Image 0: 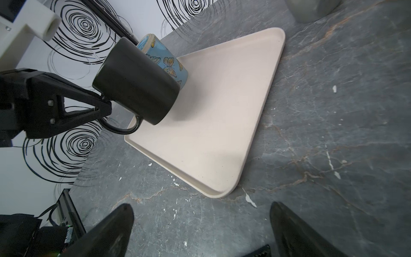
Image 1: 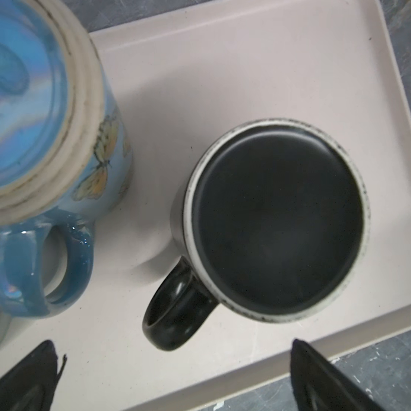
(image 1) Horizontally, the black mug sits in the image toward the right.
